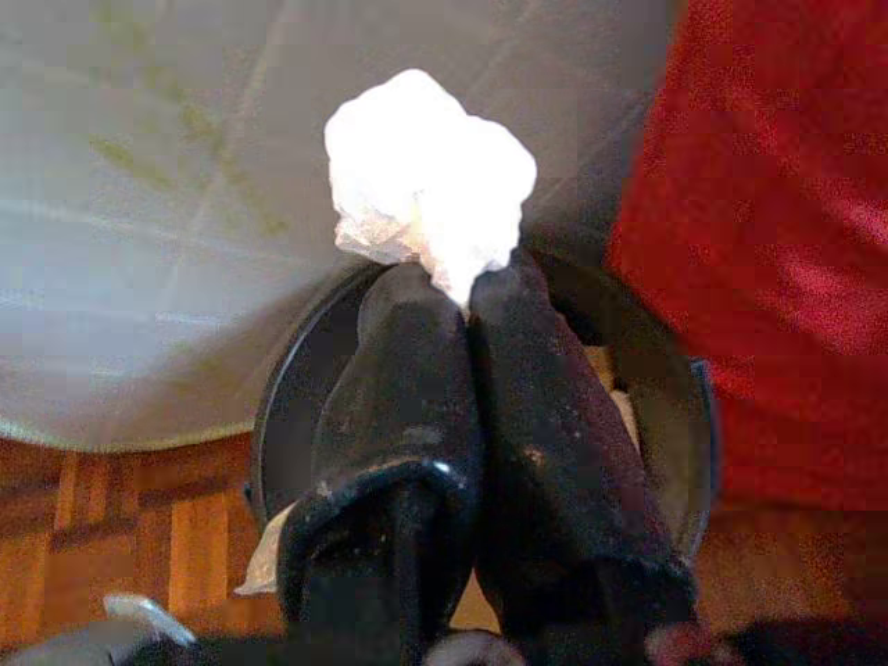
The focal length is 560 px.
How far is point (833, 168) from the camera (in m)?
0.190
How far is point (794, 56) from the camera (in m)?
0.171
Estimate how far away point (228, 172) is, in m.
0.314
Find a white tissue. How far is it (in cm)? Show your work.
Pixel: (398, 176)
Endpoints: (384, 263), (460, 104)
Size in pixels = √((460 - 384)² + (263 - 104)²) = 176 px
Actual size ≈ 2.9 cm
Distance = focal length × actual size / size in pixels = 560 × 2.9 / 176 = 9.2 cm
